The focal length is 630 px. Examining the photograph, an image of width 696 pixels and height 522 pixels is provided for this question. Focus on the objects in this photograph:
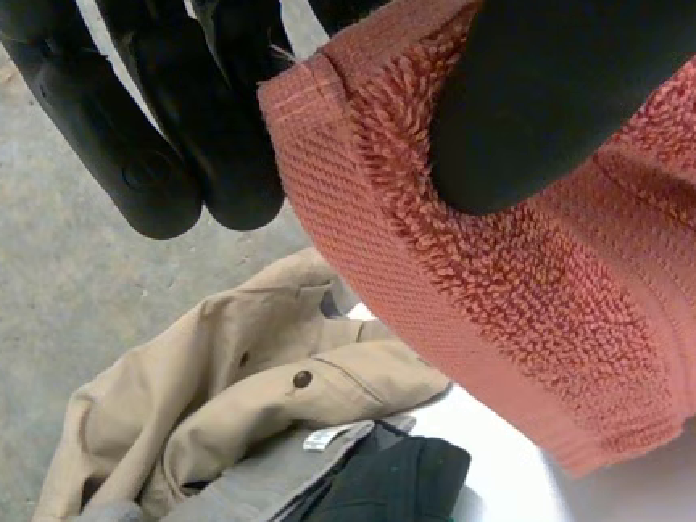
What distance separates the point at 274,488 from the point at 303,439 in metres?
0.093

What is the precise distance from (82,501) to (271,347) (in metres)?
0.212

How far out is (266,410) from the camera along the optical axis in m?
0.495

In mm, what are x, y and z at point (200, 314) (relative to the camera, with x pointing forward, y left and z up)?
(550, 129, -47)

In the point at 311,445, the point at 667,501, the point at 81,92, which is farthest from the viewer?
the point at 311,445

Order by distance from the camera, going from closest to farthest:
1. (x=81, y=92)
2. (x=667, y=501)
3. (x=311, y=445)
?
(x=81, y=92), (x=667, y=501), (x=311, y=445)

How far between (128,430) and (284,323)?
6.94 inches

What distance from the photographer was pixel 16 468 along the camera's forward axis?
2.047 feet

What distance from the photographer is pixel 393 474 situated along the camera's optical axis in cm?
32.0

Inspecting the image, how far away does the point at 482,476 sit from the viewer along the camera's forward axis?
0.379 metres

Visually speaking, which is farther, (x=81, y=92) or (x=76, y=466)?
(x=76, y=466)

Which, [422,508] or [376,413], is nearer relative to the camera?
[422,508]

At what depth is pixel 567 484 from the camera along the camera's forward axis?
13.50 inches

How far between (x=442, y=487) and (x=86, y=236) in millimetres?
449

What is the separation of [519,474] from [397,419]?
0.122 meters

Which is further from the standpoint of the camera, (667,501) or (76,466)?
(76,466)

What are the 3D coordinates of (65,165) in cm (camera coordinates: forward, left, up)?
(60.0, 27.7, 9.4)

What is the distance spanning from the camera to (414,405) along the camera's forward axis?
0.475 m

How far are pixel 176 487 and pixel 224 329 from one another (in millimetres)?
139

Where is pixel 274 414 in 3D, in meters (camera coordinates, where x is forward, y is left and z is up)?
(0.496, 0.058, -0.120)

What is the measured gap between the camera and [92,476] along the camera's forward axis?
51.1 cm

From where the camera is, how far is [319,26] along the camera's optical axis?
2.213ft

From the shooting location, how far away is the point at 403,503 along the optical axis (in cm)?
30.8
